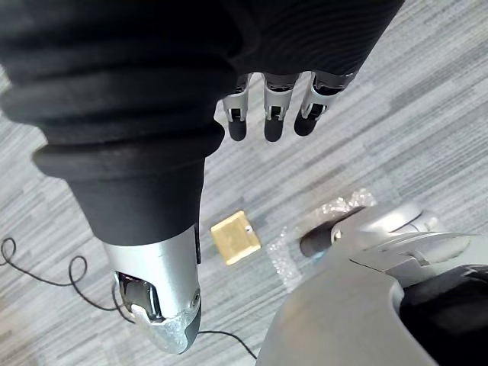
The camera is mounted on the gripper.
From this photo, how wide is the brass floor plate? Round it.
12 centimeters
